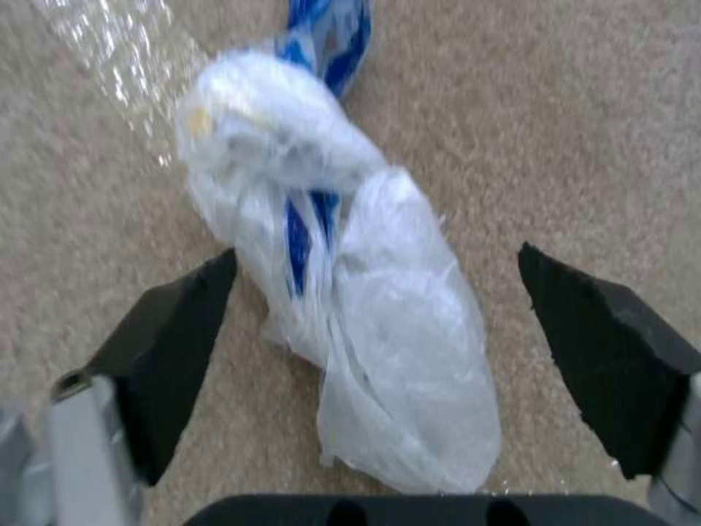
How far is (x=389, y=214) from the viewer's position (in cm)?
11.3

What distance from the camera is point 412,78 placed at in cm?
17.0

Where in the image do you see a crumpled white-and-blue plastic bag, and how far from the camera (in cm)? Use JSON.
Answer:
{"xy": [365, 307], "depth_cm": 10.7}

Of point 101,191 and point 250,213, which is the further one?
point 101,191

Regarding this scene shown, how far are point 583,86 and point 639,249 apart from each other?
7.1 cm

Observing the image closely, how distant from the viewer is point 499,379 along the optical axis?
6.08 inches

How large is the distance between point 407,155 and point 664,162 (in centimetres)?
15.0

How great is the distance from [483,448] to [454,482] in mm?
12

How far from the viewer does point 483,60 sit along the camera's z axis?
180mm

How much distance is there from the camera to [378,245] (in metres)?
0.110

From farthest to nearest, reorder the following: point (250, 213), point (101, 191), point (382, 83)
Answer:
point (382, 83) → point (101, 191) → point (250, 213)

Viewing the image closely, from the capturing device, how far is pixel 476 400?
111 millimetres

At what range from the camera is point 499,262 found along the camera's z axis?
16.4 cm

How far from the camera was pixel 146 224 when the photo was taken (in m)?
0.135

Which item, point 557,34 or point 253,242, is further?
point 557,34

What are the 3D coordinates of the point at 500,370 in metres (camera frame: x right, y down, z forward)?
(0.065, 0.035, 0.155)

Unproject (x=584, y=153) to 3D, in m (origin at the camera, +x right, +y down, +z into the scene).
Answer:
(0.121, -0.043, 0.184)

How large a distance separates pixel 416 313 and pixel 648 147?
17.8 centimetres
